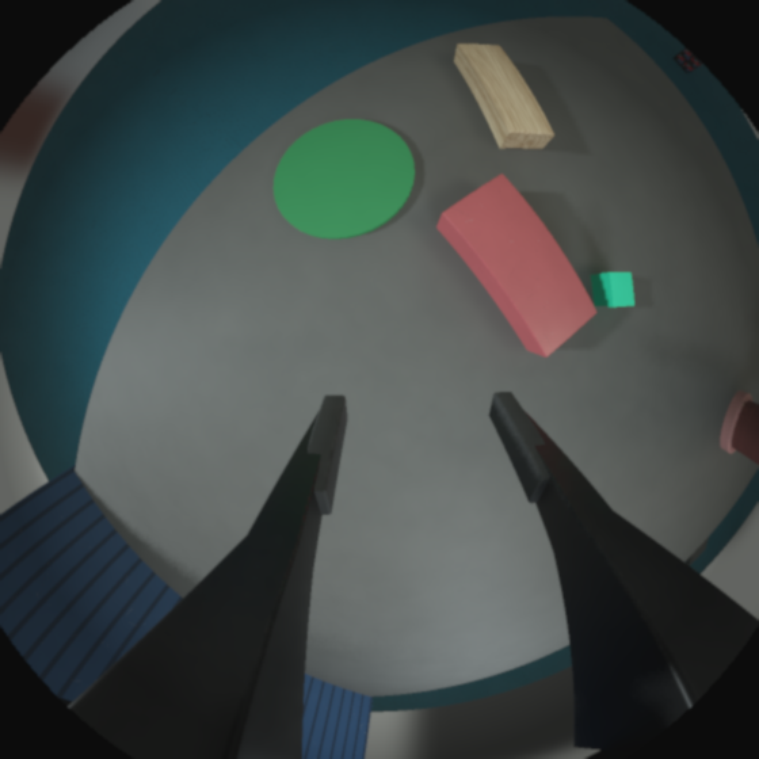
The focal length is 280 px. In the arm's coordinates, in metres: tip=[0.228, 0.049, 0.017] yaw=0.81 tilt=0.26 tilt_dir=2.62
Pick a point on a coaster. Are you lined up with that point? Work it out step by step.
Coaster: at (343, 179)
Where the gripper would land: (411, 353)
Error right in the image: about -0.042 m
Error up in the image: about 0.123 m
Image right, in the arm's axes = (cos(yaw), sin(yaw)) = (cos(0.81), sin(0.81)) = (0.689, 0.724)
Image up, in the arm's axes = (-sin(yaw), cos(yaw)) = (-0.724, 0.689)
Move = error right * image right + error up * image up = -0.042 * (0.689, 0.724) + 0.123 * (-0.724, 0.689) = (-0.118, 0.054) m
Goal = tip + move = (0.228, 0.049) + (-0.118, 0.054) = (0.110, 0.103) m
Length of the move = sqrt((-0.118)^2 + 0.054^2) = 0.130 m
Lined up (within 0.02 m)? 0.130 >= 0.02, so no
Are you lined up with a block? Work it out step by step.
Block: at (518, 264)
Where the gripper would land: (411, 353)
Error right in the image: about 0.062 m
Error up in the image: about 0.056 m
Image right, in the arm's axes = (cos(yaw), sin(yaw)) = (cos(0.81), sin(0.81)) = (0.689, 0.724)
Image up, in the arm's axes = (-sin(yaw), cos(yaw)) = (-0.724, 0.689)
Move = error right * image right + error up * image up = 0.062 * (0.689, 0.724) + 0.056 * (-0.724, 0.689) = (0.002, 0.083) m
Goal = tip + move = (0.228, 0.049) + (0.002, 0.083) = (0.230, 0.132) m
Length of the move = sqrt(0.002^2 + 0.083^2) = 0.083 m
Lined up (within 0.02 m)? 0.083 >= 0.02, so no
